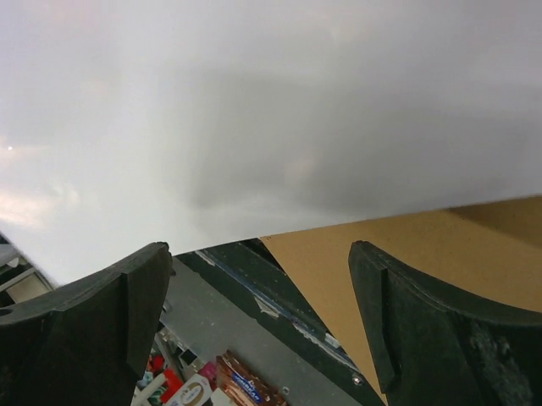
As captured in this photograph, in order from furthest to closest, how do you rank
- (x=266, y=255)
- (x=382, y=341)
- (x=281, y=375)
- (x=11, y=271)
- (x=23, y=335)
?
(x=11, y=271)
(x=281, y=375)
(x=266, y=255)
(x=382, y=341)
(x=23, y=335)

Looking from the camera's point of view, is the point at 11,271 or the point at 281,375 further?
the point at 11,271

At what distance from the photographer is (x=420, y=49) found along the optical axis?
0.419ft

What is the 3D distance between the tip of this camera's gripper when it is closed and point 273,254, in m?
0.14

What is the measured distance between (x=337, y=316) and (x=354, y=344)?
0.098 feet

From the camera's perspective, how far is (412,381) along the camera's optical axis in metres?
0.08

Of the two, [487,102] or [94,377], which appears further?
[487,102]

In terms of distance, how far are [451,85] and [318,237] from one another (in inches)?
5.17

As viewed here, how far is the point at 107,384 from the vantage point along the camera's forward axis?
9.0cm

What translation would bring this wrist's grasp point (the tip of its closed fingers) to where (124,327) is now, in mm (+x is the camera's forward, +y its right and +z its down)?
(-48, -39, 18)

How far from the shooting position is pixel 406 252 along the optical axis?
0.617 ft

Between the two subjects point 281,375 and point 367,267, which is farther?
point 281,375

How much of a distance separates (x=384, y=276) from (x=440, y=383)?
0.04m

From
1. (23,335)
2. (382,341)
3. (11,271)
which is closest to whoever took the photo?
(23,335)

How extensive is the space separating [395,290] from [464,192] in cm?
7.8

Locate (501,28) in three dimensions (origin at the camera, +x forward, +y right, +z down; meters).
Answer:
(0.110, 0.077, -0.059)

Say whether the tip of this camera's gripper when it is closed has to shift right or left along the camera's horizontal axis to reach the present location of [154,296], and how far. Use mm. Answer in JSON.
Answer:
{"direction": "left", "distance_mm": 39}

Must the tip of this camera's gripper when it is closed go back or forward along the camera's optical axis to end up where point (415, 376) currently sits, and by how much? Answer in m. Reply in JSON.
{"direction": "back", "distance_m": 0.067}

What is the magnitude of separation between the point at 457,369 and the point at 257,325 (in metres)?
0.36

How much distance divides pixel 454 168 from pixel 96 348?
0.15m

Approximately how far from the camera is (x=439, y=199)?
0.501ft

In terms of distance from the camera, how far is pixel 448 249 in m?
0.17

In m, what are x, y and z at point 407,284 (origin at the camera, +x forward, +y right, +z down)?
(0.090, 0.037, 0.022)

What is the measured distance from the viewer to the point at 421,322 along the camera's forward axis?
78mm

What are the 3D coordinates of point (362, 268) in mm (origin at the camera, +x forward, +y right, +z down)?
(128, 34, 25)

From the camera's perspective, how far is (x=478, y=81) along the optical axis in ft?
0.40

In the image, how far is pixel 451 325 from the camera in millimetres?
65
